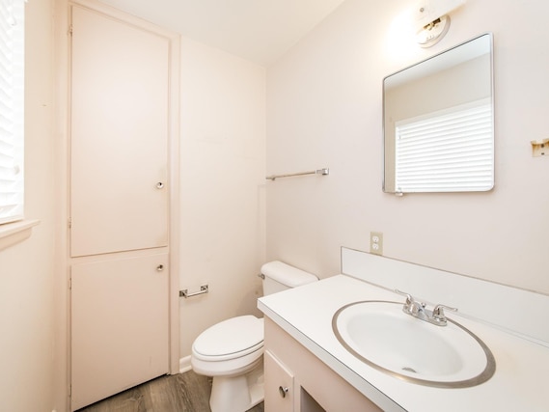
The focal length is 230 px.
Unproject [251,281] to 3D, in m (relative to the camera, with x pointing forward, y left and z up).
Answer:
(1.97, 0.19, -0.65)

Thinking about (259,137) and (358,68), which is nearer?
(358,68)

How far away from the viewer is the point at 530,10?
27.1 inches

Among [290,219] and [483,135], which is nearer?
[483,135]

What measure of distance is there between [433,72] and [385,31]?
14.2 inches

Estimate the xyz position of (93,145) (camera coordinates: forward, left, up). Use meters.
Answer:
(1.37, 1.05, 0.35)

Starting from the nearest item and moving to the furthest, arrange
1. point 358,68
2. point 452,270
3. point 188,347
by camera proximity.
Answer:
point 452,270 → point 358,68 → point 188,347

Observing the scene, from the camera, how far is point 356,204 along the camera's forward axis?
1242 millimetres

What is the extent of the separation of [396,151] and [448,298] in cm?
66

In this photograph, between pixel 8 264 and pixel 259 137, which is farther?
pixel 259 137

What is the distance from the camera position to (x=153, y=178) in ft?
5.07

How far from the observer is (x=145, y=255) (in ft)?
5.04

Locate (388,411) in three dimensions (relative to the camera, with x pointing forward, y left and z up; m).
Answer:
(0.52, -0.27, -0.48)

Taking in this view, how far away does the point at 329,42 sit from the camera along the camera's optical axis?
1.39m

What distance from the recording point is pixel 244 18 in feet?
4.77

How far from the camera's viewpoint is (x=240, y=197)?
6.24 feet

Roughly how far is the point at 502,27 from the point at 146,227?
1.95 m

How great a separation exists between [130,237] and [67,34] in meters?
1.18

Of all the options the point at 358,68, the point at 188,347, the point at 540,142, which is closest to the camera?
the point at 540,142

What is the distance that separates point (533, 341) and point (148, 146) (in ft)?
6.59

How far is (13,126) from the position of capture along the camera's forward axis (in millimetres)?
855

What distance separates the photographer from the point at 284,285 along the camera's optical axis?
1.49 m

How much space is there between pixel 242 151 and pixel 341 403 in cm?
168
